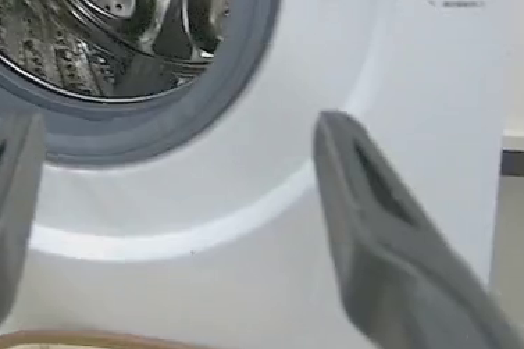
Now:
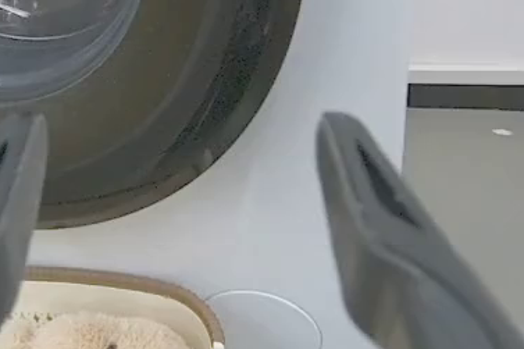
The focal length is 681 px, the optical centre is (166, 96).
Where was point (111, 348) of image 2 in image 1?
out of view
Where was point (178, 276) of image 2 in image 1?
out of view
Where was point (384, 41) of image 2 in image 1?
[475, 109]
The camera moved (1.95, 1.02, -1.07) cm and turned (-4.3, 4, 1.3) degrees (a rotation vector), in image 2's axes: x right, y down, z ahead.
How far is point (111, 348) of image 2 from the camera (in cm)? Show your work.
Match in image 1: out of view, so can't triangulate
Depth ~ 54.2 cm
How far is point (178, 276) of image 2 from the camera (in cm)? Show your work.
Match in image 1: out of view, so can't triangulate
Depth ~ 59.2 cm
